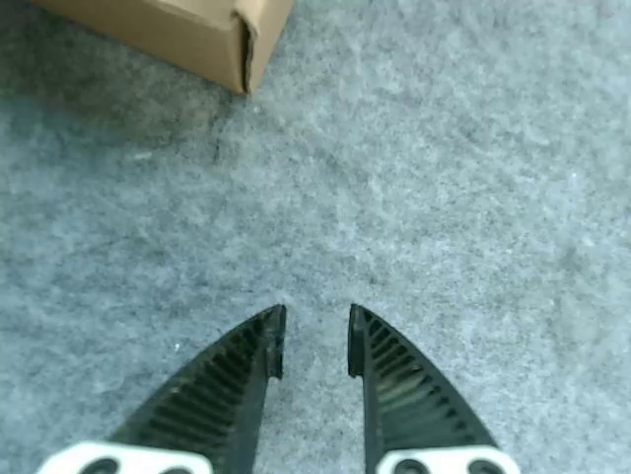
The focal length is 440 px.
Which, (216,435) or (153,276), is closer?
(216,435)

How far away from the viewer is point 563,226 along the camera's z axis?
0.488 ft

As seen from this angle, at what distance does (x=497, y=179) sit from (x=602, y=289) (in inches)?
2.01

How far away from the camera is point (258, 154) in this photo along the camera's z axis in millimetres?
137

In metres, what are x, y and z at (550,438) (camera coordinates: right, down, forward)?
(0.071, 0.064, 0.141)

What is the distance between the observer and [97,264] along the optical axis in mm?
126

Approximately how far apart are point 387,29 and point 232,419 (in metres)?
0.126

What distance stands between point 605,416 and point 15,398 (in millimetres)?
177

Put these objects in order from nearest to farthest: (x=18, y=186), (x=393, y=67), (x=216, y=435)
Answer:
(x=216, y=435) → (x=18, y=186) → (x=393, y=67)

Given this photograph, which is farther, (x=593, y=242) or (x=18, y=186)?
(x=593, y=242)

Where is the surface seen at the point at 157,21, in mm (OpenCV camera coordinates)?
(-40, -51, 106)

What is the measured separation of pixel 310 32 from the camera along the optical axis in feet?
0.469

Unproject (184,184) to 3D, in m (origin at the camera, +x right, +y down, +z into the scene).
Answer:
(-0.042, -0.016, 0.132)

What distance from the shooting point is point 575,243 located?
0.488 ft

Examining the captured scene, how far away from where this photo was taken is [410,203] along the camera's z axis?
14.2 cm

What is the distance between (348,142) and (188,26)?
58mm

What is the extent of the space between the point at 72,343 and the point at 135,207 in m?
0.041

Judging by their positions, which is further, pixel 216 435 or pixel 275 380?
pixel 275 380

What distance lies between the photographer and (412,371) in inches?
3.95

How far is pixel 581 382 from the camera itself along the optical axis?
0.144 metres

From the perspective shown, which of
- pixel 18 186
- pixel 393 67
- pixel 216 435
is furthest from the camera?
pixel 393 67

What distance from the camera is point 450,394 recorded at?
0.094 meters

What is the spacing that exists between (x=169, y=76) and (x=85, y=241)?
0.179 ft
